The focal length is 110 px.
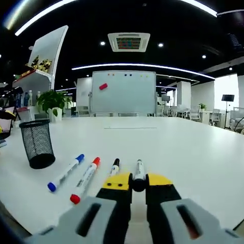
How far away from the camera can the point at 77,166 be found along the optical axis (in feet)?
0.662

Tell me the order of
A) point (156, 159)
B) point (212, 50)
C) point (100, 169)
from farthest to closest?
1. point (212, 50)
2. point (156, 159)
3. point (100, 169)

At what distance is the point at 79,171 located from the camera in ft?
0.611

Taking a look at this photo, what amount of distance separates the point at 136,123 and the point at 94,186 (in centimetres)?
58.4

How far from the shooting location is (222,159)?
6.36 inches

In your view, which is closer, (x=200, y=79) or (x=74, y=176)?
(x=74, y=176)

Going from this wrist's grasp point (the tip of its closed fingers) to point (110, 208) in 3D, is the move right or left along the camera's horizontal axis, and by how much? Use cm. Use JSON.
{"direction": "left", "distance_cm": 4.2}

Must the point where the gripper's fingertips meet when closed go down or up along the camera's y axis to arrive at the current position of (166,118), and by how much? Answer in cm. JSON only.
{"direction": "up", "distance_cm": 8.6}

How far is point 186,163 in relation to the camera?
0.616ft

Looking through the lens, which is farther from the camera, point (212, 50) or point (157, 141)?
point (212, 50)

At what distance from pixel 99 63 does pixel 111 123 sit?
4.314m

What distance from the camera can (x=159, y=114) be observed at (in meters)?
4.826

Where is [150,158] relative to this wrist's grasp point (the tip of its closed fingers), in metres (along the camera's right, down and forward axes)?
(0.033, 0.031, 0.113)

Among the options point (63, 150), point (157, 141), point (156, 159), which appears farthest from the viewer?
point (157, 141)

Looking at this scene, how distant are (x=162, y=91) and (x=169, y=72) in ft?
4.267

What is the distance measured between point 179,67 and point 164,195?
5427 millimetres

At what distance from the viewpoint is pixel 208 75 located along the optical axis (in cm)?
373.5

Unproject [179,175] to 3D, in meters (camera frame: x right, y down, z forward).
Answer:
(0.099, 0.099, 0.156)

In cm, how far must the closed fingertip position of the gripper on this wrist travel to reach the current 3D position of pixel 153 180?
3.9

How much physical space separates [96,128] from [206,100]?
6.505m

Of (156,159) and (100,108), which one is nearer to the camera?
(156,159)

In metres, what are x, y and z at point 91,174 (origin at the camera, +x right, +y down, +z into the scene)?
(-0.056, 0.088, 0.163)

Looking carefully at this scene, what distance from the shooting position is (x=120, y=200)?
5.9cm

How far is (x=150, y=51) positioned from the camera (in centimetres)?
321.4

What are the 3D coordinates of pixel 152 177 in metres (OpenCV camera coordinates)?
(0.028, 0.054, 0.091)

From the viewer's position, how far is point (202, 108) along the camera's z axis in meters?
3.455

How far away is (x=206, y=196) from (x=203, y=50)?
14.045 ft
